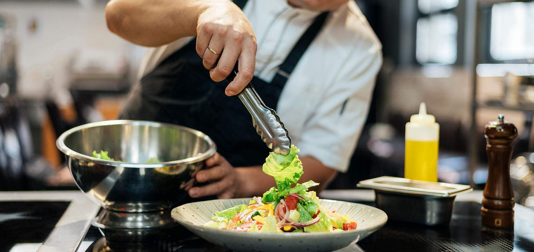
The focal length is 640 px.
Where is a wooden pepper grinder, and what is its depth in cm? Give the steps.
Pixel: (498, 174)
Opposite edges: (497, 227), (499, 114)
Apparent size = sqrt((499 - 497)^2 + (227 - 114)^2) = 113 px
True size: about 18.5 cm
Distance = focal length * true size / apparent size = 640 * 18.5 / 113 = 104.8 cm
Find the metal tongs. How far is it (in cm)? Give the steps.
Pixel: (264, 118)
Opposite edges: (232, 70), (288, 153)
Apparent size = sqrt((288 - 232)^2 + (153 - 70)^2) = 100 px
True size: about 14.3 cm
Distance = focal length * true size / apparent size = 640 * 14.3 / 100 = 91.5 cm
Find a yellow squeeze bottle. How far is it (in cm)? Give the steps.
Pixel: (422, 146)
Opposite edges: (421, 180), (423, 102)
Apparent size = sqrt((423 - 421)^2 + (180 - 102)^2) = 78 px
True size: about 13.6 cm
Distance = focal length * true size / apparent size = 640 * 13.6 / 78 = 111.6 cm
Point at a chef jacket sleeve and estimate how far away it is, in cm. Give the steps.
Pixel: (343, 111)
Opposite edges: (320, 161), (375, 43)
Apparent size = sqrt((375 - 320)^2 + (161 - 43)^2) = 130 px
True size: about 27.3 cm
Distance = focal length * true size / apparent size = 640 * 27.3 / 130 = 134.4 cm
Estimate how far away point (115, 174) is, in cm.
96.5
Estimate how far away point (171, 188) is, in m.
1.006
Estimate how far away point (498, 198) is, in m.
1.066
